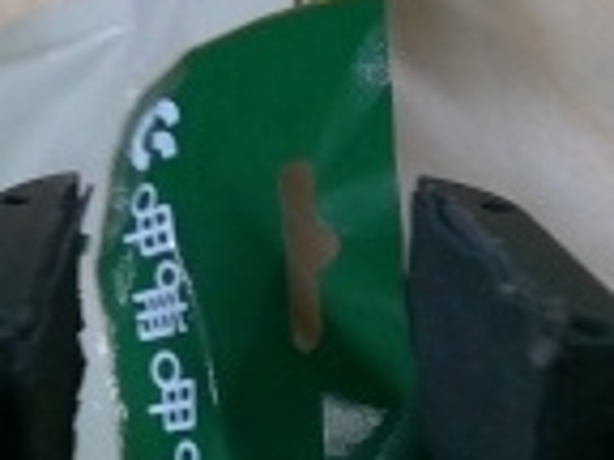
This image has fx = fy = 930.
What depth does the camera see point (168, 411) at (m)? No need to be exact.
Approximately 0.14 m.

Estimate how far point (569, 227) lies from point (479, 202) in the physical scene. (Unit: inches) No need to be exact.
Approximately 2 in.

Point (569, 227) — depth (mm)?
It's 151 mm away.

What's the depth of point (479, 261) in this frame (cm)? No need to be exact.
About 9 cm.

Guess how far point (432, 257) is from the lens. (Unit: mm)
I'd say 98 mm.

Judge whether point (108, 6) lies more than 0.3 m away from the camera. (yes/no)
no

